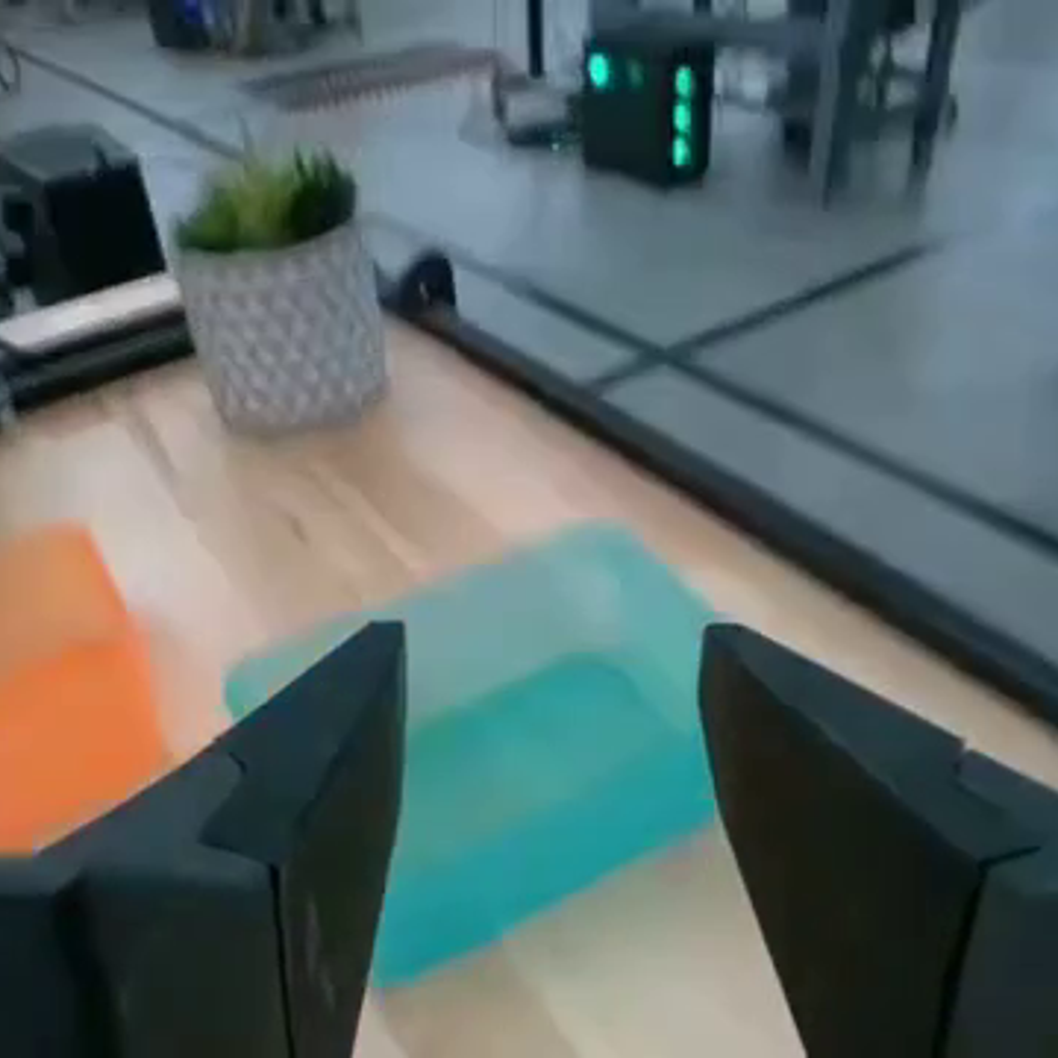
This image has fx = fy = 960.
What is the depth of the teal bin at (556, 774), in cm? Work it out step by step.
Actual size: about 13.9 cm
Edge pixels: (430, 585), (589, 884)
Apparent size = sqrt((589 - 430)^2 + (884 - 585)^2) = 339 px
Distance from the camera = focal length * actual size / apparent size = 960 * 13.9 / 339 = 39.4 cm
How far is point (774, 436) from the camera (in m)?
2.341
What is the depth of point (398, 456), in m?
0.647
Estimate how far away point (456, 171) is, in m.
4.135
